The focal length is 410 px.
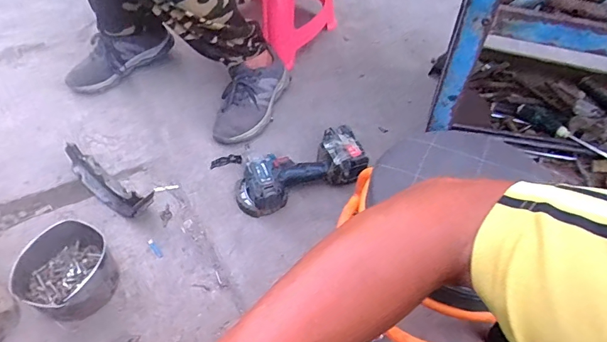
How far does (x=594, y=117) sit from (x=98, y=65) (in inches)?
42.81

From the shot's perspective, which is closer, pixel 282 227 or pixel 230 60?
pixel 282 227

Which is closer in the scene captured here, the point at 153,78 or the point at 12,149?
the point at 12,149

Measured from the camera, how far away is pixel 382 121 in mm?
975

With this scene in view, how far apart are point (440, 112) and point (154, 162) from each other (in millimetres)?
583

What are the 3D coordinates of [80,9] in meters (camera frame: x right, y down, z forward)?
(-0.610, -0.440, 1.112)

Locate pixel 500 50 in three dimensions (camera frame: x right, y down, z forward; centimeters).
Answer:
(45.6, -27.8, 94.1)

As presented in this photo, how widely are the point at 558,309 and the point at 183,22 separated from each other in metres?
0.72

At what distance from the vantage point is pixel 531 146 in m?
0.79

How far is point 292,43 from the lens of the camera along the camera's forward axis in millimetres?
1035

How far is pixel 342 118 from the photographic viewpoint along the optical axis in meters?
1.00

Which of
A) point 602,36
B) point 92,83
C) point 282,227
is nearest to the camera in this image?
point 602,36

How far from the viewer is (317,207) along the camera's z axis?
813 millimetres

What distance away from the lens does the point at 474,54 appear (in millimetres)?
576

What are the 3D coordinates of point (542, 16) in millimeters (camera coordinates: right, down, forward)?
(308, -199, 524)

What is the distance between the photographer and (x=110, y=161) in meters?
0.87

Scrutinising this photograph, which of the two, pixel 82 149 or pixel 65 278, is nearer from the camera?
pixel 65 278

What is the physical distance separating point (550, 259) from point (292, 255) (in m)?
0.55

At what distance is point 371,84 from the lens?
1073mm

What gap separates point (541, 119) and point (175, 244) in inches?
30.60

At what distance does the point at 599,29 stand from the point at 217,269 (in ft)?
2.17

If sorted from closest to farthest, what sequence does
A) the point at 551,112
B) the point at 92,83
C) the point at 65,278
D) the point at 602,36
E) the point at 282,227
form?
the point at 602,36, the point at 65,278, the point at 282,227, the point at 551,112, the point at 92,83

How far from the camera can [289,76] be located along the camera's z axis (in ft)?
3.40
